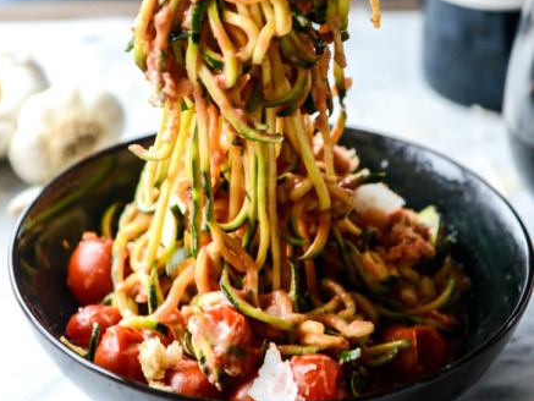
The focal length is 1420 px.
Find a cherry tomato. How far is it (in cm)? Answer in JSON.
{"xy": [224, 341], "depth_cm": 51.6}
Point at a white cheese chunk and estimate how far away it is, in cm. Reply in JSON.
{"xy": [275, 380], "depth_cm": 51.0}
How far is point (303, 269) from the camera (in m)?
0.562
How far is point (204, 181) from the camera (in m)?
0.542
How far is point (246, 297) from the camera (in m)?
0.538
